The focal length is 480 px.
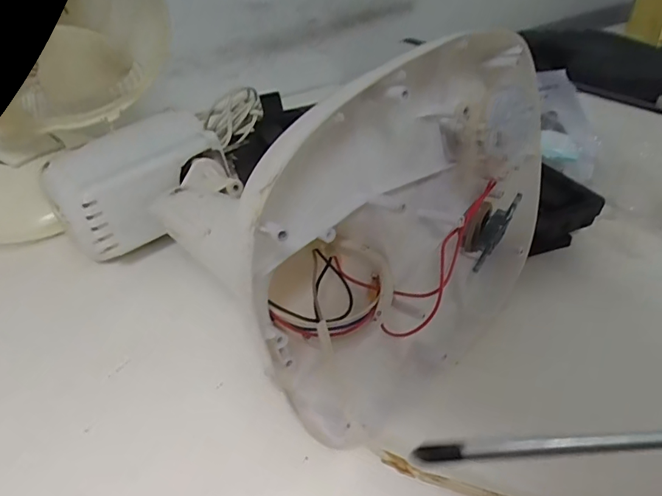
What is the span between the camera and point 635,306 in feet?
1.205

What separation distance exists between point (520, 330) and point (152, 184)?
30.4 centimetres

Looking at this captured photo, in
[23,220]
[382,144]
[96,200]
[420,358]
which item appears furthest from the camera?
[23,220]

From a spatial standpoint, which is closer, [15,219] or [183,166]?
[183,166]

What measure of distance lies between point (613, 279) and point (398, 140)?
0.237m

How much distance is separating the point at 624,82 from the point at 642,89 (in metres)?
0.047

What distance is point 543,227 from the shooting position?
37.6 cm

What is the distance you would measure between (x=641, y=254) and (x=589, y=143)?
108 mm

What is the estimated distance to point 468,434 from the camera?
30.0 centimetres

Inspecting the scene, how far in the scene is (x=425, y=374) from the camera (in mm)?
303

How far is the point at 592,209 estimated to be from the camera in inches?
15.47

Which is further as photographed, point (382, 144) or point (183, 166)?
point (183, 166)

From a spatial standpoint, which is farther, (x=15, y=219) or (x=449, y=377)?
(x=15, y=219)

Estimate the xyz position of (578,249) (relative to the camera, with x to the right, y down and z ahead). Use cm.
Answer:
(20.7, 0.1, 40.4)

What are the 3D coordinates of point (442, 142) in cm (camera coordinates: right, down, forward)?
(6.6, -6.2, 28.5)

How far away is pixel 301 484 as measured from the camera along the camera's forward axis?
26.1cm

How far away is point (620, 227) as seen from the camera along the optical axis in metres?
0.402

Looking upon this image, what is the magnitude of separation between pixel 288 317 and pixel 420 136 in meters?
0.128

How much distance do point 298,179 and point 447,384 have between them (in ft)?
0.566

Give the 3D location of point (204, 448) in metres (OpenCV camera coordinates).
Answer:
(-0.074, 0.117, 0.280)

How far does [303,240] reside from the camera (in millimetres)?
227

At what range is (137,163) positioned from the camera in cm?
38.5

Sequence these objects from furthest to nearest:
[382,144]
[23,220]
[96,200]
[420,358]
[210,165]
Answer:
[23,220], [210,165], [96,200], [420,358], [382,144]
